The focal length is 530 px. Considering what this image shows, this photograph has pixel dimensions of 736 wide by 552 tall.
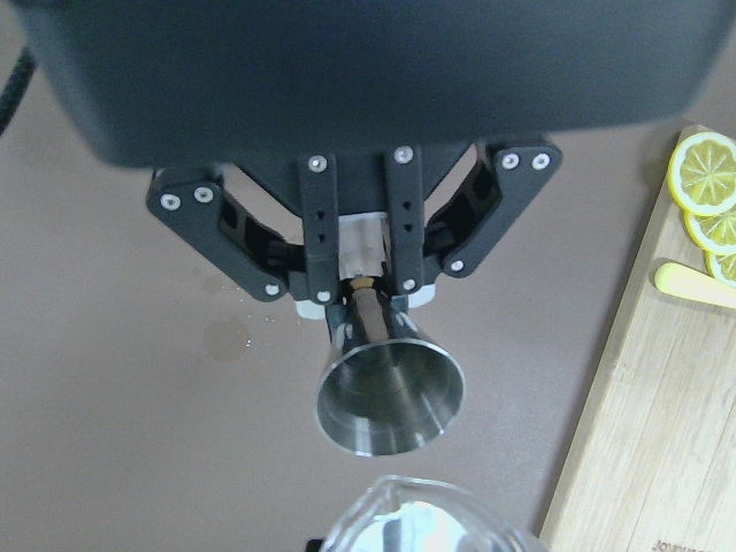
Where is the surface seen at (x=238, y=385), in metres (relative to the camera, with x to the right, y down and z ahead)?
(-0.088, 0.075, 0.359)

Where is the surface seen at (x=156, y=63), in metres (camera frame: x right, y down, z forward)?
(-0.027, -0.027, 0.067)

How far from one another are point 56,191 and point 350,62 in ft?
1.061

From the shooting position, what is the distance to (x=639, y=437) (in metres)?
0.392

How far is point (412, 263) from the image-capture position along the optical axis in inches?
8.45

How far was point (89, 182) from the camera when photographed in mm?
332

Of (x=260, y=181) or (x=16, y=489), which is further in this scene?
(x=16, y=489)

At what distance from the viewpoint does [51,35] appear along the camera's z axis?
0.064 meters

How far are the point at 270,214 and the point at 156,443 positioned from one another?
170 mm

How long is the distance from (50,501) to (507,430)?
0.316 metres

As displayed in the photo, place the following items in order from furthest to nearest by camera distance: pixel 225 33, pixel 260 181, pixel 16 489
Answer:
pixel 16 489 > pixel 260 181 > pixel 225 33

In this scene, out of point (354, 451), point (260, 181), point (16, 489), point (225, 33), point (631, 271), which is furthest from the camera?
point (631, 271)

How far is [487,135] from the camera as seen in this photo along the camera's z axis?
8.0 centimetres

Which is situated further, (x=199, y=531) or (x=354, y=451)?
(x=199, y=531)

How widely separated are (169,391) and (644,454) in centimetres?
34.4

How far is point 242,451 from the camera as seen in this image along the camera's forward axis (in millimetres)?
363

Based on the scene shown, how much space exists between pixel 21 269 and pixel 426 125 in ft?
1.111

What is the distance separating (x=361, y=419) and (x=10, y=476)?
0.275 m

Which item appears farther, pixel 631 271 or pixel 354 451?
pixel 631 271

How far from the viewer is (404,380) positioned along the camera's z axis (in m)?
0.211

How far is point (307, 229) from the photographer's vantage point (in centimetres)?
18.4

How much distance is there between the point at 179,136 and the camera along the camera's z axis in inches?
2.93

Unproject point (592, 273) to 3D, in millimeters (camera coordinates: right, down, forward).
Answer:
(165, -1, 392)
